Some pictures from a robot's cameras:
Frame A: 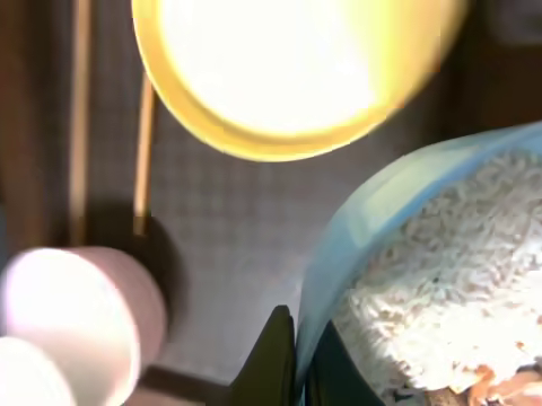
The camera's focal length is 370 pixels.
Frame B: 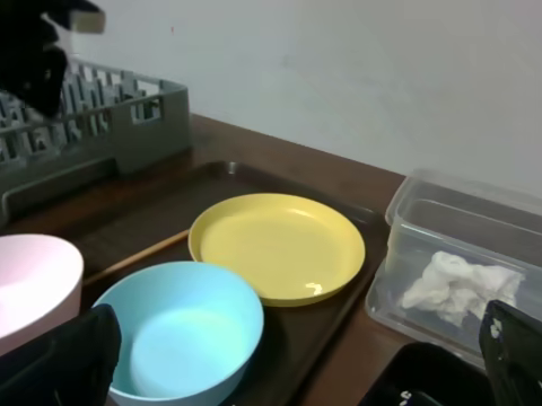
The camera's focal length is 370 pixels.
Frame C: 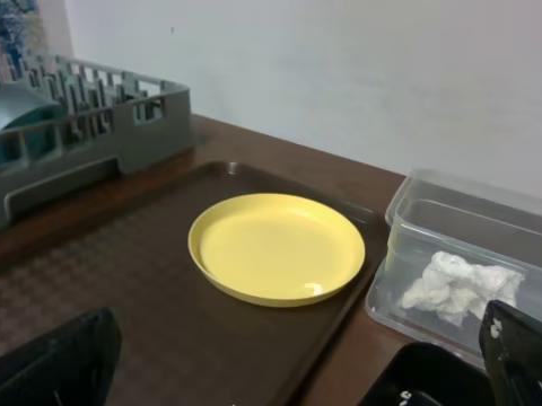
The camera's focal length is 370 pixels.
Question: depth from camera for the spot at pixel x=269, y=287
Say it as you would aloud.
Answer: Fourteen inches

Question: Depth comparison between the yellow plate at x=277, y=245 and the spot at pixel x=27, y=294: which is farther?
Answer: The yellow plate at x=277, y=245

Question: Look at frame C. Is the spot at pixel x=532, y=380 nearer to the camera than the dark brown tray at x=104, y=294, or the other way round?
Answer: The spot at pixel x=532, y=380

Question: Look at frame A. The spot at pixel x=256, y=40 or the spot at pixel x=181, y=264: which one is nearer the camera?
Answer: The spot at pixel x=256, y=40

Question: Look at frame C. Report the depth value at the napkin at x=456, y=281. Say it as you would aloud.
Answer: Eleven inches

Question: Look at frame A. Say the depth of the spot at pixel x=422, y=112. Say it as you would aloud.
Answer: Eight inches

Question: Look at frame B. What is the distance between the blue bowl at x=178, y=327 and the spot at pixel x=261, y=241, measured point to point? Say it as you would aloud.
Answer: Five inches

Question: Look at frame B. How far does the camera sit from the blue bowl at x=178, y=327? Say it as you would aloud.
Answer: Twelve inches

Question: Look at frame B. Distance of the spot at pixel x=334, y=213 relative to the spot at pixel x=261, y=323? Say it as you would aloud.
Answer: Eight inches

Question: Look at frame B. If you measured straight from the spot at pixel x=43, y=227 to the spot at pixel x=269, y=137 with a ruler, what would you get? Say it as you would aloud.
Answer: Sixteen inches

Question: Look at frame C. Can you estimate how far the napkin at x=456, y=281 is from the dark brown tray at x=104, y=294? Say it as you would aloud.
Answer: Twelve inches

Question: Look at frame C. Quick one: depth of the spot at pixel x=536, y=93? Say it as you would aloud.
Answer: Eighteen inches

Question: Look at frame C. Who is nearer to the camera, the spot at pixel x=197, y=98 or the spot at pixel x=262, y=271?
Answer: The spot at pixel x=262, y=271

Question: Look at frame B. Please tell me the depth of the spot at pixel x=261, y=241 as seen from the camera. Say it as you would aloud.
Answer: Sixteen inches

